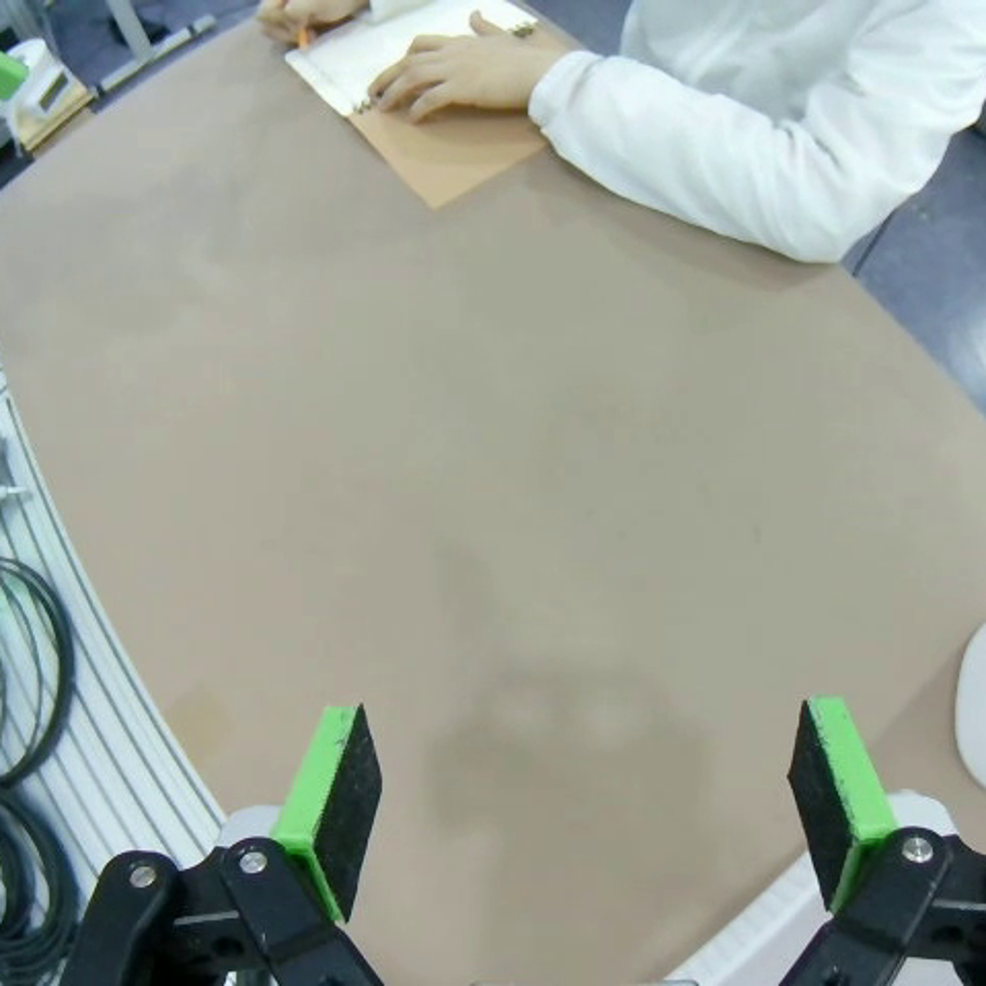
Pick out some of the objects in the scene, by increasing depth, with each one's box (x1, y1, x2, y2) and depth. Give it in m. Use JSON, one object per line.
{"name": "brown paper folder", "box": [347, 107, 546, 210], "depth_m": 0.556}
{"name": "white paper", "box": [286, 0, 536, 117], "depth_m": 0.578}

